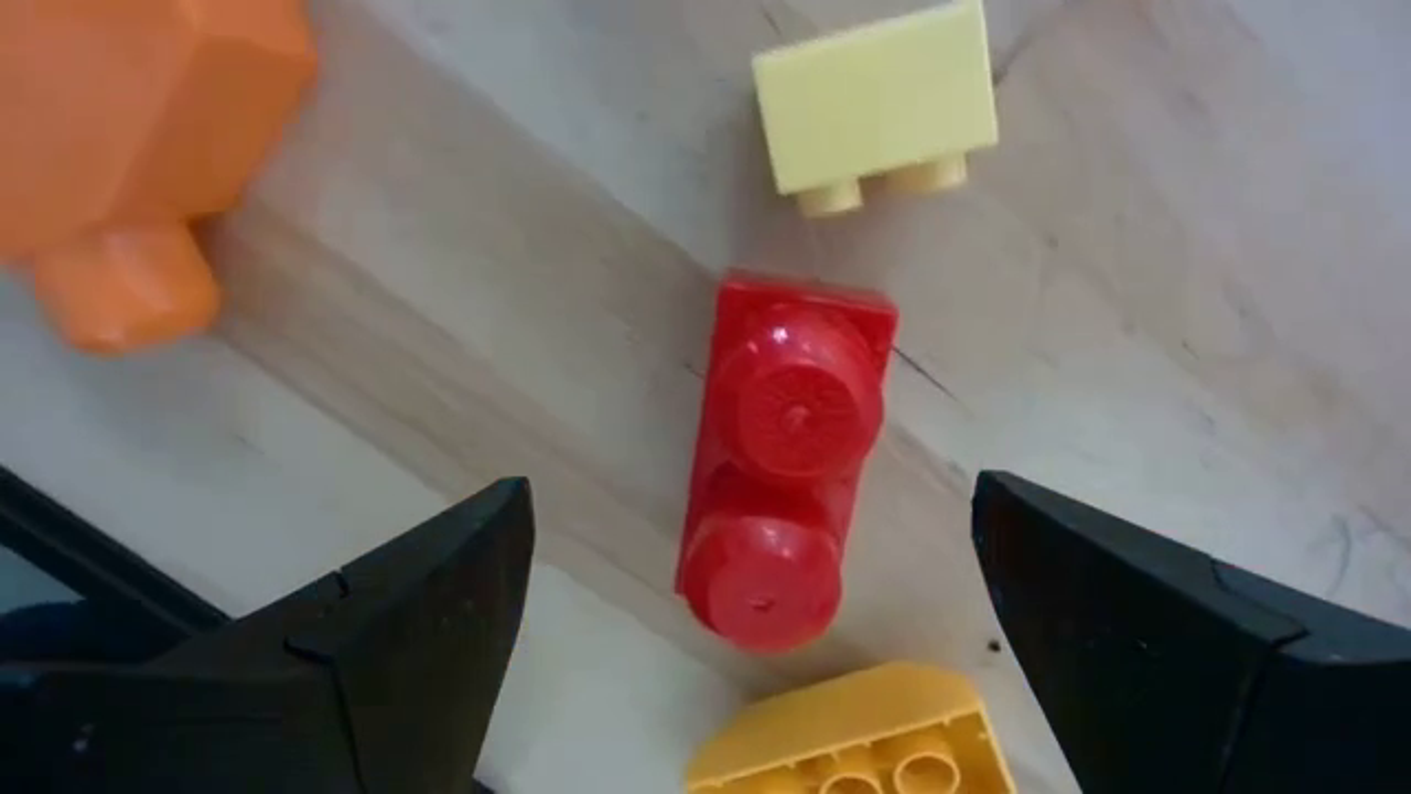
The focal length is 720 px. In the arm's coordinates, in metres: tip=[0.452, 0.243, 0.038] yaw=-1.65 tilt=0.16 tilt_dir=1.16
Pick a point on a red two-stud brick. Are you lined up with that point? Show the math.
Red two-stud brick: pixel (783, 464)
Where the gripper would land: (776, 496)
Error right in the picture ≈ 0.000 m
Error up in the picture ≈ 0.007 m
Picture right, in the arm's axes = (cos(yaw), sin(yaw)) = (cos(-1.65), sin(-1.65)) = (-0.079, -0.997)
Picture up, in the arm's axes = (-sin(yaw), cos(yaw)) = (0.997, -0.079)
Move = error right * picture right + error up * picture up = 0.000 * (-0.079, -0.997) + 0.007 * (0.997, -0.079) = (0.007, -0.001) m
Target = tip + move = (0.452, 0.243) + (0.007, -0.001) = (0.459, 0.242) m
Length of the move = sqrt(0.007^2 + (-0.001)^2) = 0.007 m
Lined up (within 0.02 m)? 0.007 < 0.02, so yes
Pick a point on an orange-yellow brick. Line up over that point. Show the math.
Orange-yellow brick: pixel (849, 739)
Where the gripper would land: (776, 496)
Error right in the picture ≈ 0.016 m
Error up in the picture ≈ -0.058 m
Picture right, in the arm's axes = (cos(yaw), sin(yaw)) = (cos(-1.65), sin(-1.65)) = (-0.079, -0.997)
Picture up, in the arm's axes = (-sin(yaw), cos(yaw)) = (0.997, -0.079)
Move = error right * picture right + error up * picture up = 0.016 * (-0.079, -0.997) + (-0.058) * (0.997, -0.079) = (-0.059, -0.011) m
Target = tip + move = (0.452, 0.243) + (-0.059, -0.011) = (0.393, 0.232) m
Length of the move = sqrt((-0.059)^2 + (-0.011)^2) = 0.060 m
Lined up already (within 0.02 m)? 0.060 >= 0.02, so no
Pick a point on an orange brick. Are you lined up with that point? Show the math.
Orange brick: pixel (133, 133)
Where the gripper would land: (776, 496)
Error right in the picture ≈ -0.103 m
Error up in the picture ≈ 0.056 m
Picture right, in the arm's axes = (cos(yaw), sin(yaw)) = (cos(-1.65), sin(-1.65)) = (-0.079, -0.997)
Picture up, in the arm's axes = (-sin(yaw), cos(yaw)) = (0.997, -0.079)
Move = error right * picture right + error up * picture up = -0.103 * (-0.079, -0.997) + 0.056 * (0.997, -0.079) = (0.064, 0.098) m
Target = tip + move = (0.452, 0.243) + (0.064, 0.098) = (0.516, 0.341) m
Length of the move = sqrt(0.064^2 + 0.098^2) = 0.117 m
Lined up (within 0.02 m)? 0.117 >= 0.02, so no
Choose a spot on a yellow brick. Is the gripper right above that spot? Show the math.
Yellow brick: pixel (871, 100)
Where the gripper would land: (776, 496)
Error right in the picture ≈ 0.011 m
Error up in the picture ≈ 0.060 m
Picture right, in the arm's axes = (cos(yaw), sin(yaw)) = (cos(-1.65), sin(-1.65)) = (-0.079, -0.997)
Picture up, in the arm's axes = (-sin(yaw), cos(yaw)) = (0.997, -0.079)
Move = error right * picture right + error up * picture up = 0.011 * (-0.079, -0.997) + 0.060 * (0.997, -0.079) = (0.059, -0.016) m
Target = tip + move = (0.452, 0.243) + (0.059, -0.016) = (0.511, 0.227) m
Length of the move = sqrt(0.059^2 + (-0.016)^2) = 0.061 m
Lined up (within 0.02 m)? 0.061 >= 0.02, so no
